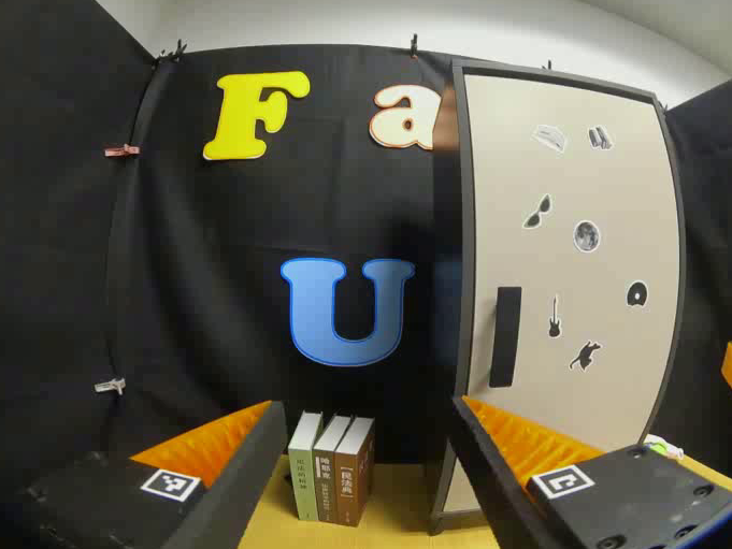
(1) Which is farther away in this picture, the door seen at [603, 193] or the point at [201, 319]? Reply in plain English.
Solution: From the camera's viewpoint, the farther of the door seen at [603, 193] and the point at [201, 319] is the point at [201, 319].
(2) How far does the point at [230, 390] lie from the point of view of this shot? Reply in plain English.
Solution: Seen from the camera, the point at [230, 390] lies at a depth of 803 mm.
(3) Give the range difference of the point at [445, 206] relative to the point at [468, 277]. Reply in plain English.
Solution: The point at [445, 206] sits deeper in the scene than the point at [468, 277], by 140 mm.
(4) Is the point at [262, 273] at less than 1000 mm from the camera? Answer yes or no.
Solution: yes
(5) What's the depth of the point at [302, 110] in this frame? Reply in plain English.
Solution: The image puts the point at [302, 110] at a depth of 812 mm.
(6) Range to the point at [247, 390]? Reply in plain English.
Solution: The point at [247, 390] sits 812 mm from the camera.
